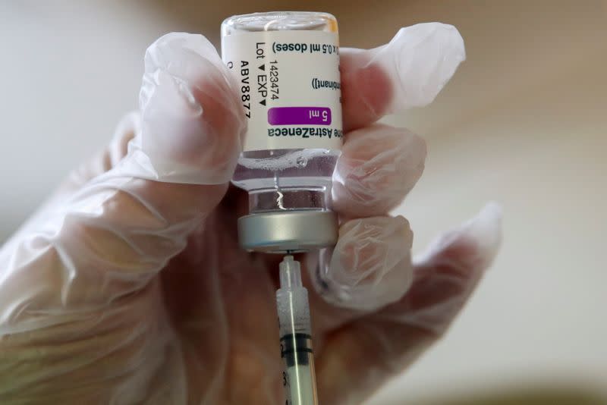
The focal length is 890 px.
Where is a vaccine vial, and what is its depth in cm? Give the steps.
Position in the image: (287, 125)
Opposite edges: (283, 11), (292, 250)
Size in the image = √((292 − 283)² + (250 − 11)²) = 239 px
True size ≈ 5.1 cm
Distance from the camera = focal length × true size / size in the image = 890 × 5.1 / 239 = 19.0 cm
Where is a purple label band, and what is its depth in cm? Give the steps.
Position in the image: (299, 116)
Opposite edges: (268, 116), (330, 116)
Size in the image = 330 − 268 = 62 px
True size ≈ 1.3 cm
Distance from the camera = focal length × true size / size in the image = 890 × 1.3 / 62 = 18.7 cm
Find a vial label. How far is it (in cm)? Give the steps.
Position in the image: (287, 88)
Opposite edges: (258, 32), (320, 147)
Size in the image = √((320 − 258)² + (147 − 32)²) = 131 px
True size ≈ 2.7 cm
Distance from the camera = focal length × true size / size in the image = 890 × 2.7 / 131 = 18.3 cm
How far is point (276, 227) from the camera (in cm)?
19.0
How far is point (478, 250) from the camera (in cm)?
25.2
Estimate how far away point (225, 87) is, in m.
0.184
